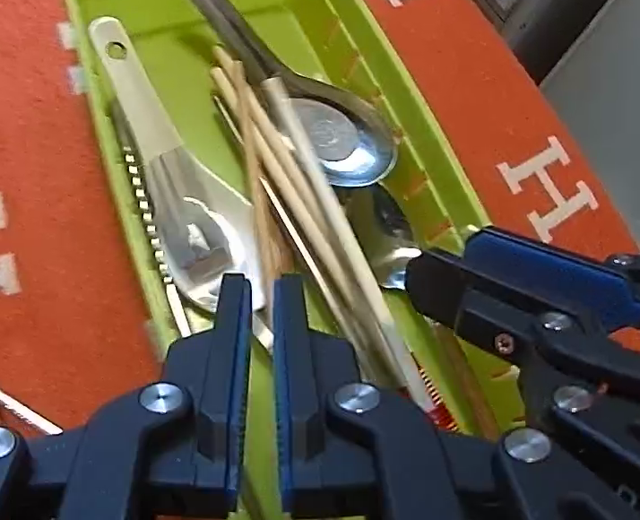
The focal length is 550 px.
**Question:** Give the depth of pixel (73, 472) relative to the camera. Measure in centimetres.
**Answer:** 6.6 cm

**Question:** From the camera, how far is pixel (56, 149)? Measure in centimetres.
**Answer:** 20.7 cm

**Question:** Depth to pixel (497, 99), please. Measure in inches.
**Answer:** 10.7 in

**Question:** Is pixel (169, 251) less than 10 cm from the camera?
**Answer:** no

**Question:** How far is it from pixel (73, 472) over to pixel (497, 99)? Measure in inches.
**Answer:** 10.5 in

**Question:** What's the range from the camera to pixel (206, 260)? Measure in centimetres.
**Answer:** 19.4 cm

